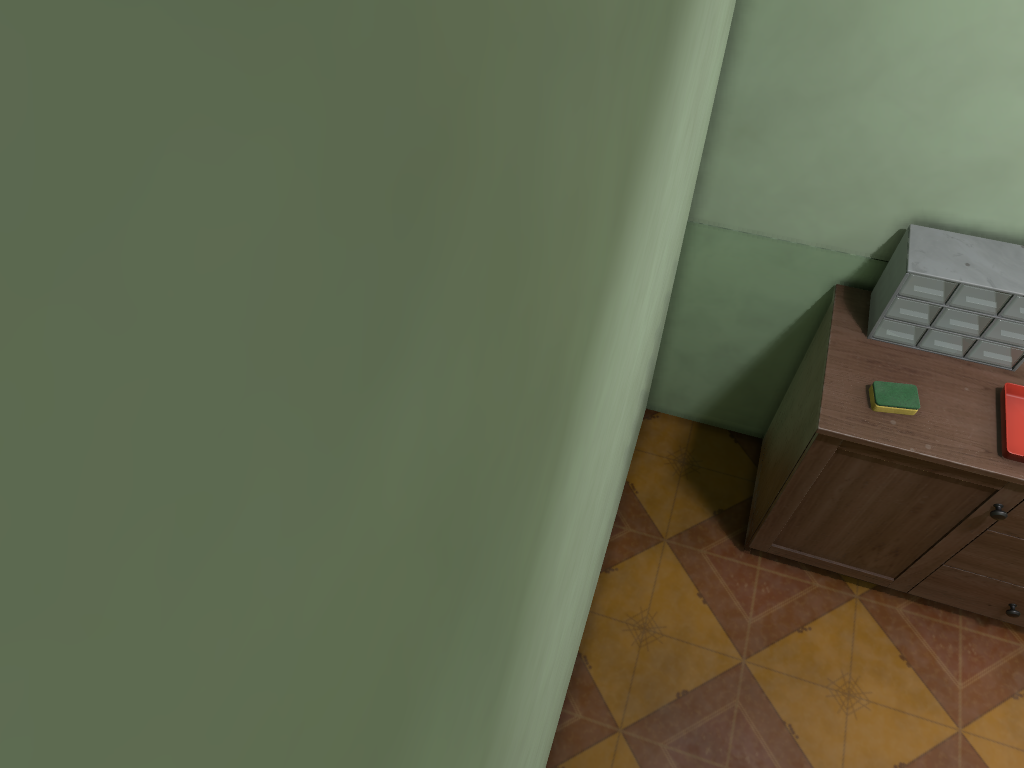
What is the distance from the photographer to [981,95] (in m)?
1.416

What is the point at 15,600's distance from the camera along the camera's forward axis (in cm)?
8.7

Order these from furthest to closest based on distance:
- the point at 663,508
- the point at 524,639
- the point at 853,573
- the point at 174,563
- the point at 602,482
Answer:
the point at 663,508
the point at 853,573
the point at 602,482
the point at 524,639
the point at 174,563

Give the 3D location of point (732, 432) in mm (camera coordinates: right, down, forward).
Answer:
(766, 169, 2571)

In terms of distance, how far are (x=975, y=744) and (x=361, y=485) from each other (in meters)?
2.429

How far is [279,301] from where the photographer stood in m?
0.125

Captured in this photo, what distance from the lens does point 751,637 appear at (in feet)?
7.159

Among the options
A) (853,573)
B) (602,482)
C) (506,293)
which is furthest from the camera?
(853,573)

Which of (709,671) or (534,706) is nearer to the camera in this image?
(534,706)

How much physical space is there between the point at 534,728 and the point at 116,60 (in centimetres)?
116.1

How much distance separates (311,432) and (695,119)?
111.4cm

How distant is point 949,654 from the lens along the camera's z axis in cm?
213.7

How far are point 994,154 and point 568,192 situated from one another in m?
1.548

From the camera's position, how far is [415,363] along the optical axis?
0.198 metres

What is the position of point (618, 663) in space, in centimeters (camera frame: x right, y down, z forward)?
(31.0, 81.3, 215.3)

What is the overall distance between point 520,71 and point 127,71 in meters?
0.158

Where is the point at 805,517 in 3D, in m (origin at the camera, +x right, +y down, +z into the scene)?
(0.804, 0.366, 2.026)

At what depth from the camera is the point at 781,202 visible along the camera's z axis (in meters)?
1.758

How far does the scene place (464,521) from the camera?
303 millimetres

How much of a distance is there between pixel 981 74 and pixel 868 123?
0.681 ft

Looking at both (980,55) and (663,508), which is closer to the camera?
(980,55)

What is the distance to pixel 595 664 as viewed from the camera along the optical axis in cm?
215.4
